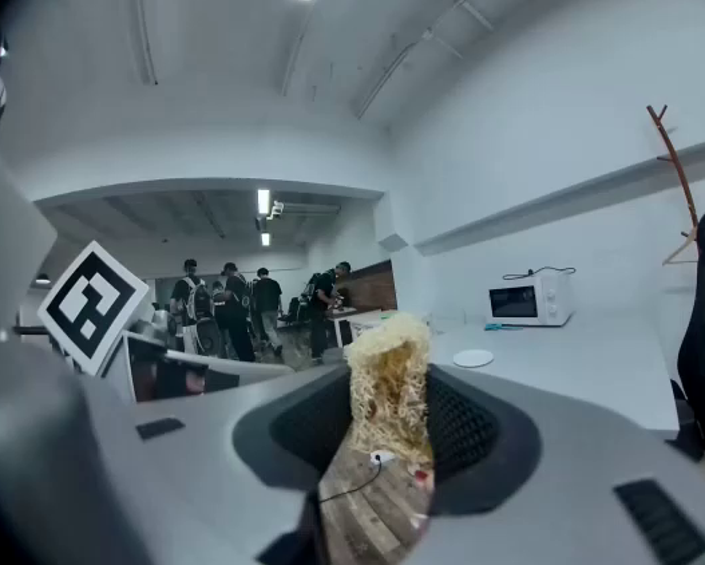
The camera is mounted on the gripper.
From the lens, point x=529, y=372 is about 45 centimeters away.
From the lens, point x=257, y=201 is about 347 centimeters away.
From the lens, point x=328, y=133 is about 188 centimeters away.
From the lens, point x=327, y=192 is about 204 centimeters away.
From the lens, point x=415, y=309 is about 209 centimeters away.
